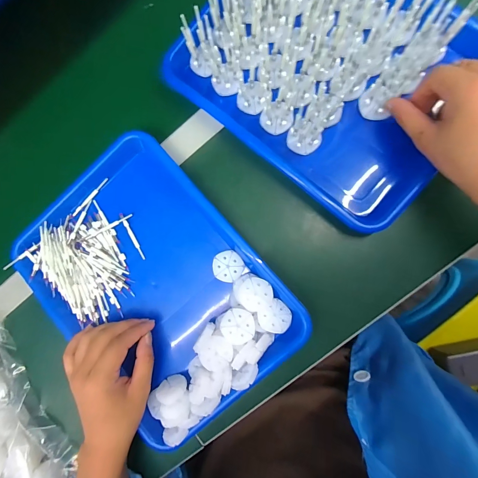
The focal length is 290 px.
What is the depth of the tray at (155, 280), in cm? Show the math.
Edge pixels: (79, 177), (260, 380)
Physical size ≈ 33.7 cm
Size in pixels = sqrt((260 - 79)^2 + (380 - 177)^2) = 272 px
Distance from the camera = focal length * physical size / size in pixels = 290 * 33.7 / 272 = 35.9 cm
